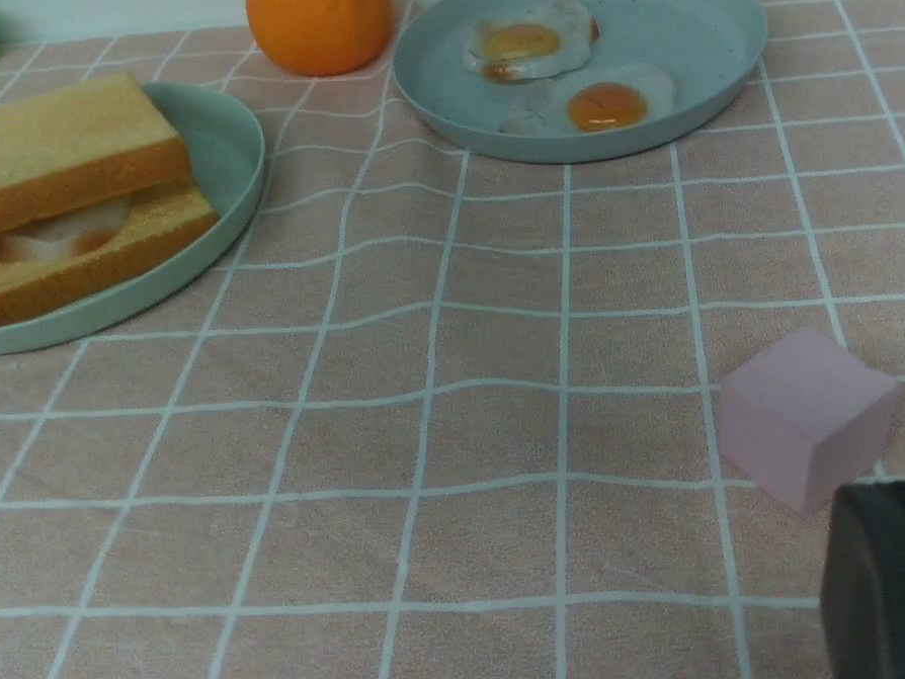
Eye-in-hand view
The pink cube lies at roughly 25.1 centimetres from the camera.
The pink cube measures 5.1 centimetres across.
